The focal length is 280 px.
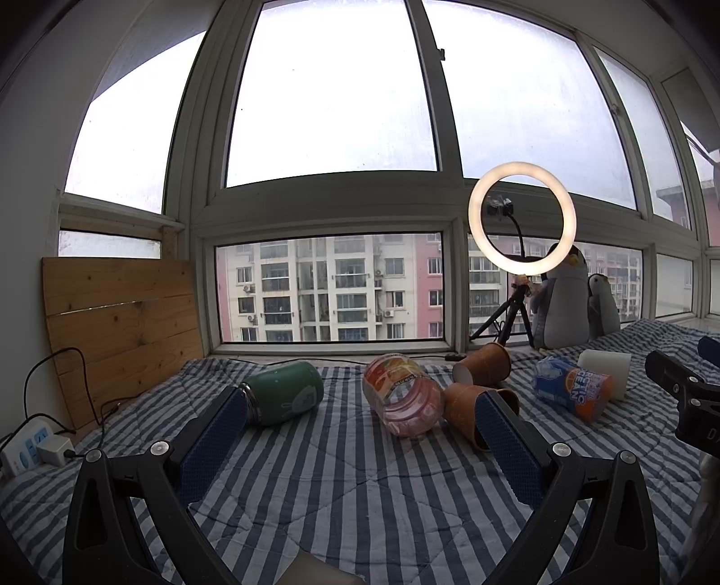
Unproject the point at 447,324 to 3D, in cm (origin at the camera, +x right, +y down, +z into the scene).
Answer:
(23.1, 4.8, 71.2)

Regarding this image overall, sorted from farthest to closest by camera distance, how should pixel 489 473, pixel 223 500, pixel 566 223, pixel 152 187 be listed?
pixel 152 187 → pixel 566 223 → pixel 489 473 → pixel 223 500

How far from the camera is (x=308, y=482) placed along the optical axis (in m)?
0.231

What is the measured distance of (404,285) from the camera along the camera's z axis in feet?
2.424

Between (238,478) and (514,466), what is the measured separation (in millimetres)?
265

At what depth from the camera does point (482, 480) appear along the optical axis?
212mm

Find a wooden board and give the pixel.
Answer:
(122, 315)

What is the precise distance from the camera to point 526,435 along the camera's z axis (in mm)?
71

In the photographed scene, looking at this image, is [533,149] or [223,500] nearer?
[223,500]

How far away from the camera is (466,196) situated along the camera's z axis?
0.633 meters

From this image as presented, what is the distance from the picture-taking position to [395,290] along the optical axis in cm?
74.2

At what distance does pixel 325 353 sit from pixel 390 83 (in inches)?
31.93

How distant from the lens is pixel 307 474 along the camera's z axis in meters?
0.244

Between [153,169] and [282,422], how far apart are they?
742 mm

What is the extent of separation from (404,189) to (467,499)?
64.6 centimetres

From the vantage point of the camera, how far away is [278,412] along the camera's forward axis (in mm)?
336

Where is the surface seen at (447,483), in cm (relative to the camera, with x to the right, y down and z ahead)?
(8.4, 17.0, 21.9)
